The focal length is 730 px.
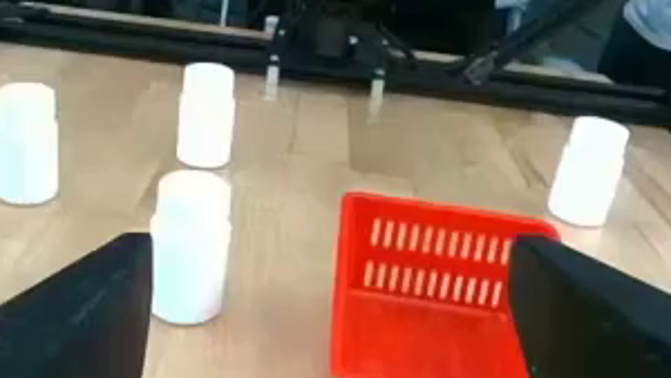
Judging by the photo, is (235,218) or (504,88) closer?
(235,218)

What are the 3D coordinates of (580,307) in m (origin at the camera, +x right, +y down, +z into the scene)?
(0.026, 0.013, 0.084)

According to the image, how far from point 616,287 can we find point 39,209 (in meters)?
0.421

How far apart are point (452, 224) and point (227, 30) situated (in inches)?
21.02

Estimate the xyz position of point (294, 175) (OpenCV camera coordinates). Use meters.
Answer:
(-0.033, -0.011, 0.548)

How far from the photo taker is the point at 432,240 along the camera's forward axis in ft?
1.331

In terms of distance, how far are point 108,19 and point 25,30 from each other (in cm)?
10.7

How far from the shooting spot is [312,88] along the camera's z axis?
74.2 cm

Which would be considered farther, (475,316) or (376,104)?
(376,104)

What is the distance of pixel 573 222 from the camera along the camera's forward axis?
0.556m

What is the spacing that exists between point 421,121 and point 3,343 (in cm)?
64.4

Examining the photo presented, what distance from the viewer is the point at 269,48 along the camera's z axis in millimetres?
776

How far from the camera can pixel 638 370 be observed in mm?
73

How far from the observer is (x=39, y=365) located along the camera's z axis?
7.0cm

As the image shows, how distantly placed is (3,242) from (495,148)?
431mm

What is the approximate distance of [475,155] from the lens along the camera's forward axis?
0.643 metres

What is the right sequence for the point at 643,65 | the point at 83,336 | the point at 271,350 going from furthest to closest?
the point at 643,65
the point at 271,350
the point at 83,336

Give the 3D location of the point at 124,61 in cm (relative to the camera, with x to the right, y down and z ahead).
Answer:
(-22.6, -13.6, 74.4)

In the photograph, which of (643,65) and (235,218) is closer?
(235,218)

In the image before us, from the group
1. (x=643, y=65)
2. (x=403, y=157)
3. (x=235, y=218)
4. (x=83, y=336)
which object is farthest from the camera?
(x=643, y=65)

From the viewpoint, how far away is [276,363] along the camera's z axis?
0.345 metres

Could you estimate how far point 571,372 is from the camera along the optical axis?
8.7cm

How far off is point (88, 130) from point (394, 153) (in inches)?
10.03
